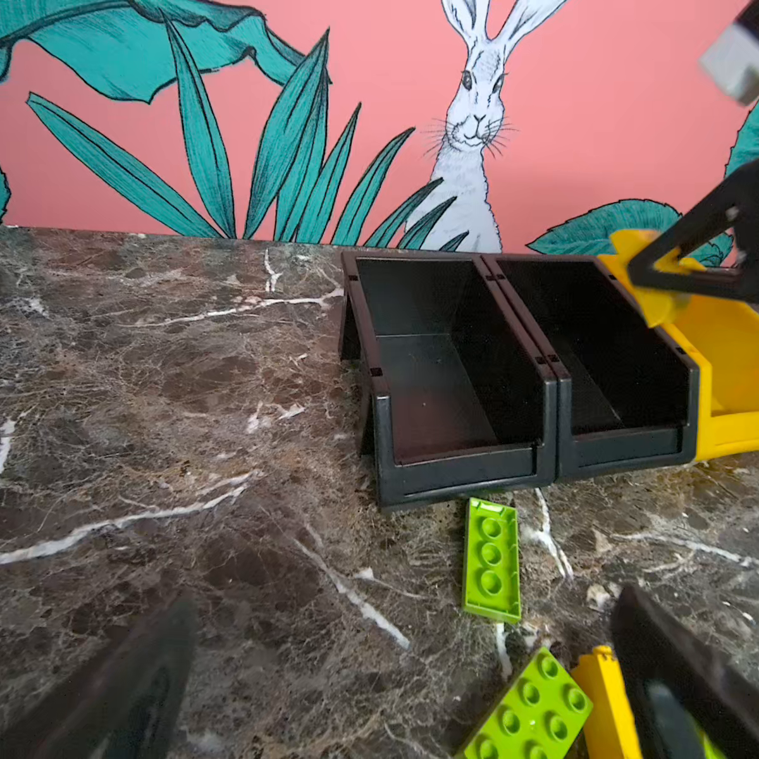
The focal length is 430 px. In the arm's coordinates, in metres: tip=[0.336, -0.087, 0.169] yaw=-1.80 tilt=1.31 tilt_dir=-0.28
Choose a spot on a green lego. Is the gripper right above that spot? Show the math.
Green lego: pixel (493, 567)
Where the gripper would land: (339, 749)
Error right in the image ≈ 0.085 m
Error up in the image ≈ 0.078 m
Image right, in the arm's axes = (cos(yaw), sin(yaw)) = (cos(-1.80), sin(-1.80)) = (-0.227, -0.974)
Image up, in the arm's axes = (-sin(yaw), cos(yaw)) = (0.974, -0.227)
Move = error right × image right + error up × image up = 0.085 × (-0.227, -0.974) + 0.078 × (0.974, -0.227) = (0.057, -0.100) m
Goal = tip + move = (0.336, -0.087) + (0.057, -0.100) = (0.393, -0.187) m
Length of the move = √(0.057² + (-0.100)²) = 0.115 m
Lined up (within 0.02 m)? 0.115 ≥ 0.02, so no
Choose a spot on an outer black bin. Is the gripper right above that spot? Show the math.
Outer black bin: pixel (459, 399)
Where the gripper would land: (339, 749)
Error right in the image ≈ 0.080 m
Error up in the image ≈ 0.210 m
Image right, in the arm's axes = (cos(yaw), sin(yaw)) = (cos(-1.80), sin(-1.80)) = (-0.227, -0.974)
Image up, in the arm's axes = (-sin(yaw), cos(yaw)) = (0.974, -0.227)
Move = error right × image right + error up × image up = 0.080 × (-0.227, -0.974) + 0.210 × (0.974, -0.227) = (0.186, -0.126) m
Goal = tip + move = (0.336, -0.087) + (0.186, -0.126) = (0.522, -0.213) m
Length of the move = √(0.186² + (-0.126)²) = 0.225 m
Lined up (within 0.02 m)? 0.225 ≥ 0.02, so no
